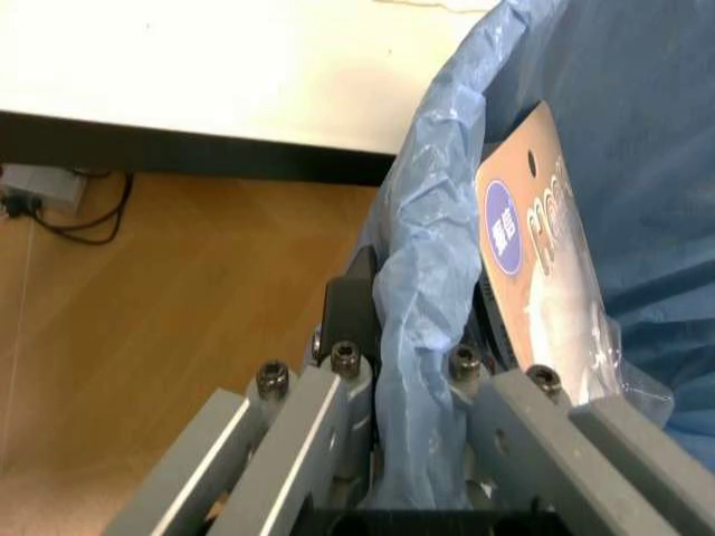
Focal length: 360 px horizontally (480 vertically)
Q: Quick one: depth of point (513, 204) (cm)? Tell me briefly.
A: From the lens, point (513, 204) is about 11.8 centimeters away.
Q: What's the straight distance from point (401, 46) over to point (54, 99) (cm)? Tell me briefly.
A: The straight-line distance between point (401, 46) and point (54, 99) is 16.1 centimeters.
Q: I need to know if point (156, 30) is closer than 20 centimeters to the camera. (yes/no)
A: Yes
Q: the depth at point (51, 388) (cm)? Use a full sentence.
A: The distance between the camera and point (51, 388) comes out to 67.8 centimeters.
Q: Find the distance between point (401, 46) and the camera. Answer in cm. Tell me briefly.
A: Point (401, 46) appears at a camera distance of 20.2 centimeters.
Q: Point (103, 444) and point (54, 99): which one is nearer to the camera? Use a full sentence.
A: Comparing point (103, 444) with point (54, 99), the nearer to the camera is point (54, 99).
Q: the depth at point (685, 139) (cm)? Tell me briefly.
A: The camera sees point (685, 139) at a depth of 15.8 centimeters.
